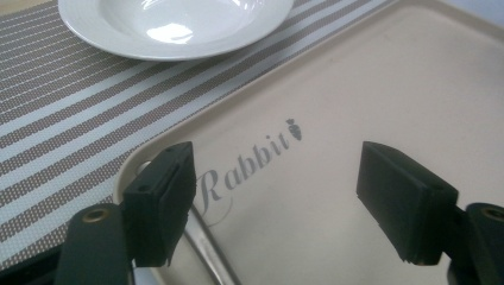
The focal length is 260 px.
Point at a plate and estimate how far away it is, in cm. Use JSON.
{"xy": [151, 30], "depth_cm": 24.7}
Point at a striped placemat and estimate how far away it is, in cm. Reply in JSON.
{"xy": [89, 101], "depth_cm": 20.3}
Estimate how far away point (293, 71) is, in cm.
22.4
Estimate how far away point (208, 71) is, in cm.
22.7
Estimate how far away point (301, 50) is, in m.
0.249
